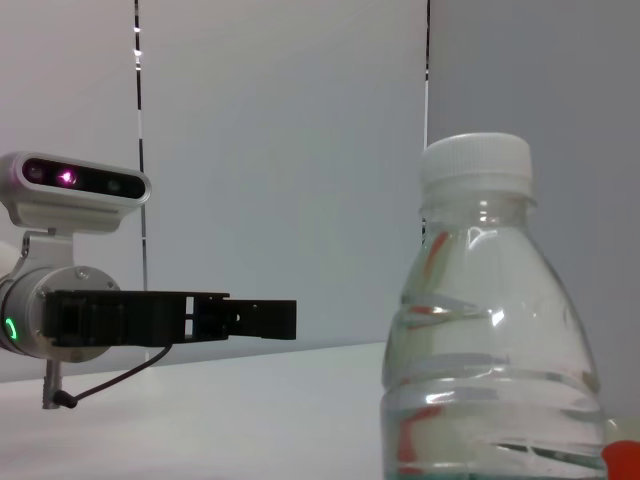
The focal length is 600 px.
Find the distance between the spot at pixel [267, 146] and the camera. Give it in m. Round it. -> 0.83m.
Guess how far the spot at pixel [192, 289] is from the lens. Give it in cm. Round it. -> 82cm.
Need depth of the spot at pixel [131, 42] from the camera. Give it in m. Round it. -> 0.77m.
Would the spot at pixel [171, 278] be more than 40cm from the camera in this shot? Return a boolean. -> True
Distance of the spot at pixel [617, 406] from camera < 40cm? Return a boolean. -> False
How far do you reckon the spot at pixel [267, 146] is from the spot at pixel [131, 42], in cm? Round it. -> 21cm.
